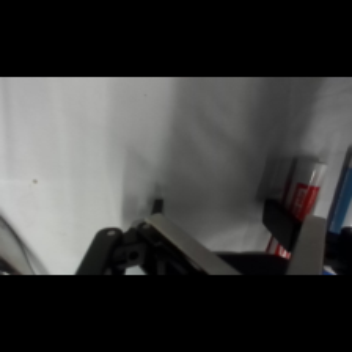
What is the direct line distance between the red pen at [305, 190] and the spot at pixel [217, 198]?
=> ~6.6 centimeters.
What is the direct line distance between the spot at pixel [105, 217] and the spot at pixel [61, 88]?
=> ~10.4 centimeters.
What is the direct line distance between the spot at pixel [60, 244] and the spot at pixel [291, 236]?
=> ~18.2 centimeters.
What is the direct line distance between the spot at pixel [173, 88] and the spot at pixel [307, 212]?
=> ~13.4 centimeters.
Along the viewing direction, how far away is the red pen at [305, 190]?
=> ~14.4 centimeters.
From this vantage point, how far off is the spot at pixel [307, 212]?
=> ~14.1 centimeters.
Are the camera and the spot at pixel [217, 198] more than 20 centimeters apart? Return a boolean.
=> False
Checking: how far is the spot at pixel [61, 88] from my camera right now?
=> ~13.8 centimeters.
